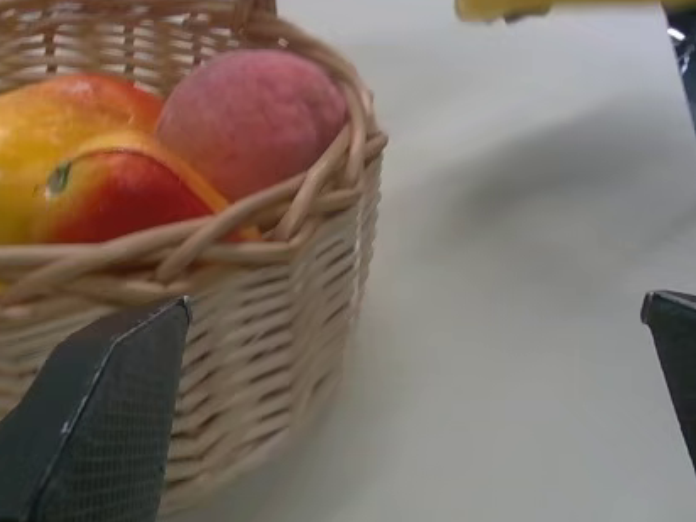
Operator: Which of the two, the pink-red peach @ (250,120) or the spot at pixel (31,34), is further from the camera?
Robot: The more distant is the spot at pixel (31,34).
